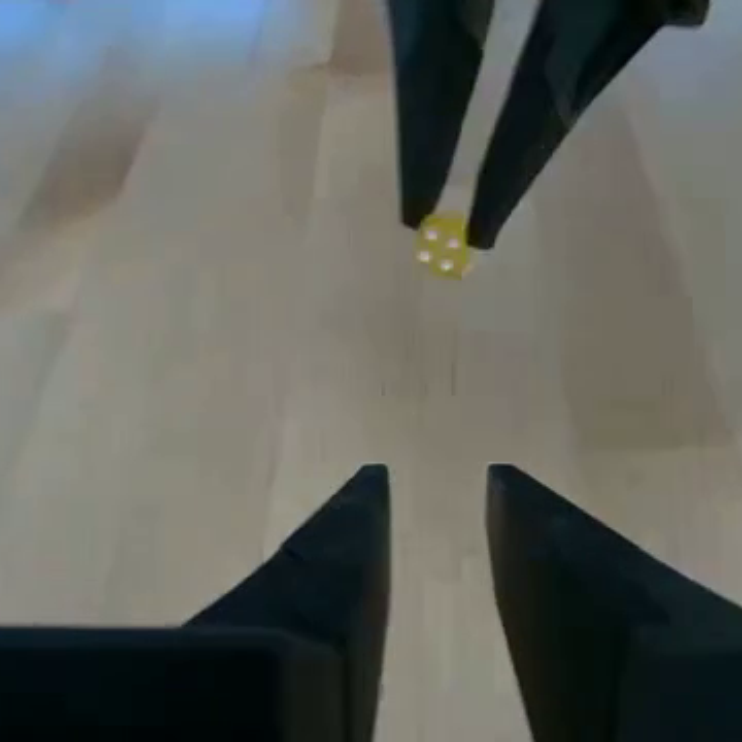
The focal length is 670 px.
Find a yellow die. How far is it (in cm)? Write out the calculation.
Pixel: (446, 248)
Edges: (443, 213), (443, 275)
Size in pixels = 275 - 213 = 62 px
Actual size ~ 1.7 cm
Distance = focal length * actual size / size in pixels = 670 * 1.7 / 62 = 18.4 cm
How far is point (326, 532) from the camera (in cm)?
8.0
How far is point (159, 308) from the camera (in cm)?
28.2
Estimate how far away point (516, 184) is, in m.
0.165
